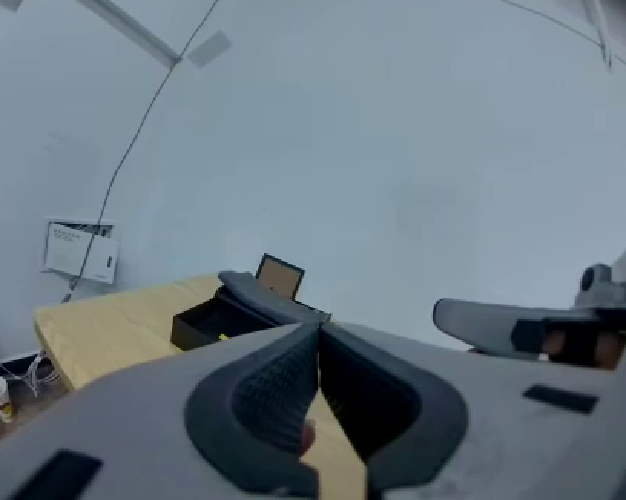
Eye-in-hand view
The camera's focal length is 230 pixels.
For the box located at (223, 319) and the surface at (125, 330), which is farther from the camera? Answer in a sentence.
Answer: The box located at (223, 319) is deeper.
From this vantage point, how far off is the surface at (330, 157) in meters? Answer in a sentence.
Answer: I'd say 0.694m.
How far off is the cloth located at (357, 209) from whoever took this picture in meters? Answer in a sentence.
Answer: I can't find the cloth in this picture.
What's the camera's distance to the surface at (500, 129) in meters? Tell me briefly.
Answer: Maybe 0.549m.
